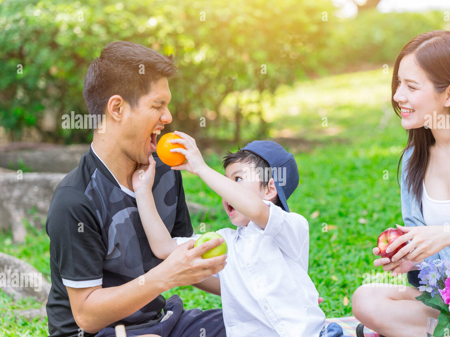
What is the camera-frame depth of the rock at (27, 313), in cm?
408.6
